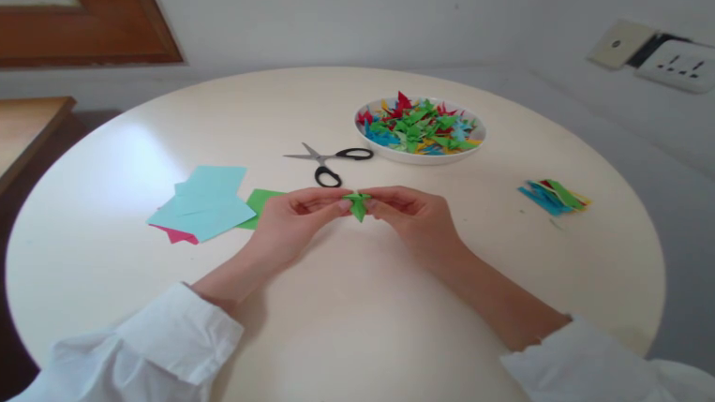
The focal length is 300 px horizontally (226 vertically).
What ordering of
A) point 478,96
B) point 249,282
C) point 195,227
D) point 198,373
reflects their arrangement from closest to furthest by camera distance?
point 198,373 → point 249,282 → point 195,227 → point 478,96

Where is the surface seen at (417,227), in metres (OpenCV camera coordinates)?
(0.052, 0.029, 0.268)

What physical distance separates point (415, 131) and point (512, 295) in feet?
0.905

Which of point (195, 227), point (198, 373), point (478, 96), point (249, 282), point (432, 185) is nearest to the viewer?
point (198, 373)

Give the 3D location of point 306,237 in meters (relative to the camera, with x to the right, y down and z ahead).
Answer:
(-0.046, 0.042, 0.267)

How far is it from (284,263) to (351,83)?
498 millimetres

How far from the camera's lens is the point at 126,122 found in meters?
0.463

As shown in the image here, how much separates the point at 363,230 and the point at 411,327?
5.01 inches

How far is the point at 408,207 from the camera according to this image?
0.312 metres

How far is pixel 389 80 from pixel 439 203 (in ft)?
1.489

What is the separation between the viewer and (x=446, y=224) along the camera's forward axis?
27.8 centimetres

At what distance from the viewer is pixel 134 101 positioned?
23.59 inches

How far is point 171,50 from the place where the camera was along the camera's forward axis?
0.548 metres

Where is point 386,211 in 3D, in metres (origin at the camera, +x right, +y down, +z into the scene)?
(0.026, 0.012, 0.278)

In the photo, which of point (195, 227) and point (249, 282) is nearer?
point (249, 282)

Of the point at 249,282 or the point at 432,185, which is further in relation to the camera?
the point at 432,185

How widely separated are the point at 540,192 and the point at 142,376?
0.457m

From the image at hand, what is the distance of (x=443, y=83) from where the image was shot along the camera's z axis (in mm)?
606

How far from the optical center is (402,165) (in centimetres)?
42.7

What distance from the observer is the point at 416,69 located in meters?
0.764

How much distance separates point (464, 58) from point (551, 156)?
51.7 cm

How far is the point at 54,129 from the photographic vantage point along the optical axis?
0.495m

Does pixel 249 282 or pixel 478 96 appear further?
pixel 478 96
